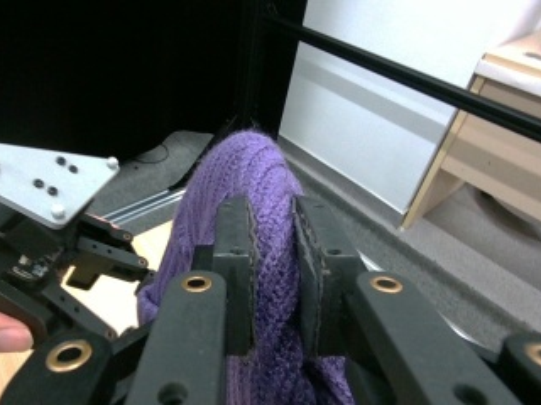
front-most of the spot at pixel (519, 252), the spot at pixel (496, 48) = spot at pixel (496, 48)
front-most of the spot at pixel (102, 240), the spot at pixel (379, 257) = spot at pixel (102, 240)
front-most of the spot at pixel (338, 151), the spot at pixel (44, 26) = spot at pixel (44, 26)
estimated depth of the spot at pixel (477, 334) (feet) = 4.1
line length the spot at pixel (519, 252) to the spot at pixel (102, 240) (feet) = 5.7
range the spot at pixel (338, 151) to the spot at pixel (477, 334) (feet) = 2.9
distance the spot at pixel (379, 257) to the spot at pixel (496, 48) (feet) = 2.6
